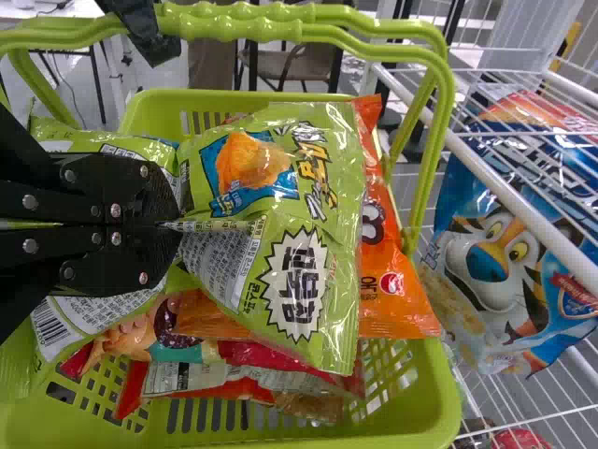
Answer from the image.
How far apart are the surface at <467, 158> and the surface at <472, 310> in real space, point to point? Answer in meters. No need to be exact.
About 0.23 meters
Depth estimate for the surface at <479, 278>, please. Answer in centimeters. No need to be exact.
About 43 centimeters
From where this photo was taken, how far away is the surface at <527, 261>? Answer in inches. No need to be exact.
About 15 inches
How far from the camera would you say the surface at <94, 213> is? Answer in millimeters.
About 122 millimeters
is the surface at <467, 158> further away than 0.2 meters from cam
Yes
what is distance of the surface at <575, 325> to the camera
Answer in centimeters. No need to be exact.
About 36 centimeters
